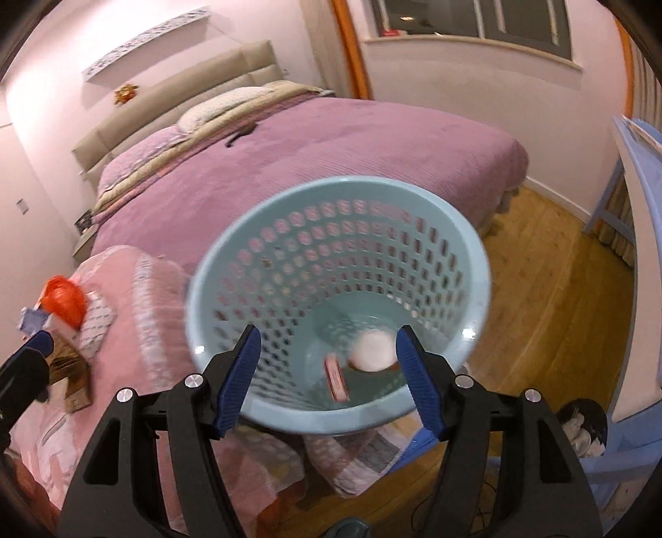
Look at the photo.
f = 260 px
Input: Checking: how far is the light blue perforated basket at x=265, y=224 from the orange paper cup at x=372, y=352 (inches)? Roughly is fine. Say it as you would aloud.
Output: eight inches
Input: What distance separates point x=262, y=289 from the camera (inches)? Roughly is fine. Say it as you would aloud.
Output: twelve inches
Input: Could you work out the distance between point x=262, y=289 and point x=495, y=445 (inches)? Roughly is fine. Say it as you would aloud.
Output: thirty-four inches
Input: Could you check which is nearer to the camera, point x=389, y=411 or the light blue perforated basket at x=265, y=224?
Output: point x=389, y=411
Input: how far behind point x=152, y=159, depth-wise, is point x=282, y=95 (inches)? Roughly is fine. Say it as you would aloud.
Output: ten inches
